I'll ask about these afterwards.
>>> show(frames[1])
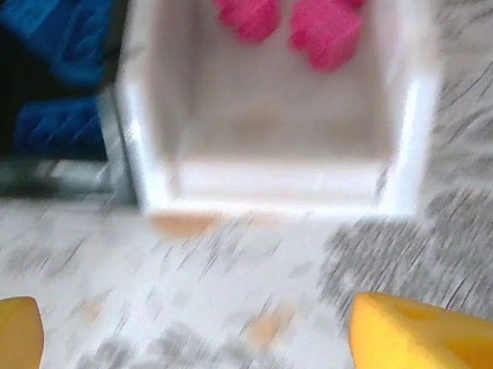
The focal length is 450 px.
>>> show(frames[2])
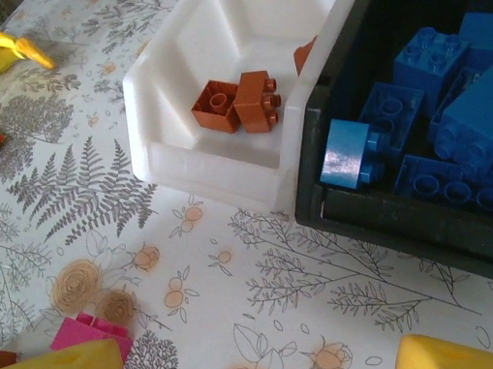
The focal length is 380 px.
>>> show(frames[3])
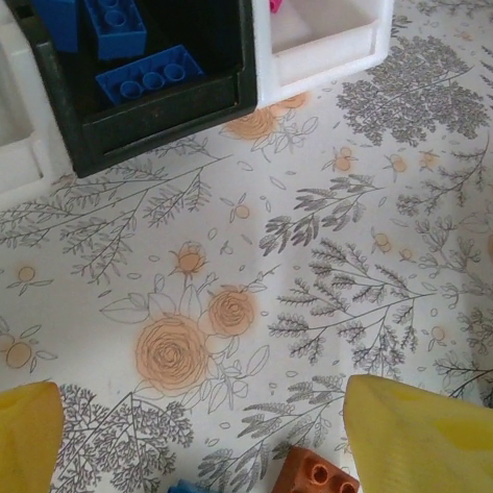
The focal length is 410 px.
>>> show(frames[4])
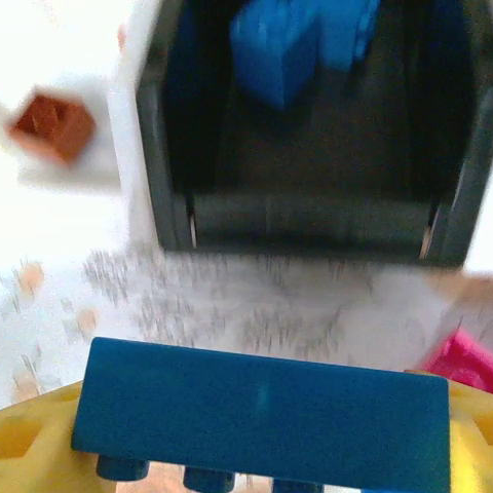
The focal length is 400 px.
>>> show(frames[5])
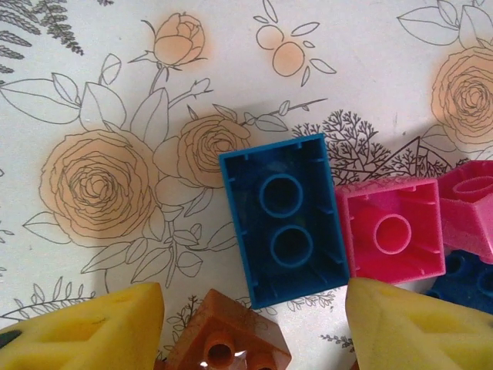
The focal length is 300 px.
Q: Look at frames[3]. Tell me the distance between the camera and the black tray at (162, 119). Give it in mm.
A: 223
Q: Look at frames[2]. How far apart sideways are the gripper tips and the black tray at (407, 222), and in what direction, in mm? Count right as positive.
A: +75
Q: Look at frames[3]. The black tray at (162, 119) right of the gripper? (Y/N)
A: N.
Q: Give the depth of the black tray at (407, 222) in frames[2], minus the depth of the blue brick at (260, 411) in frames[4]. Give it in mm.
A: 123
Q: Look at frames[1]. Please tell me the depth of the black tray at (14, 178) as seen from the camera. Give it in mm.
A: 228
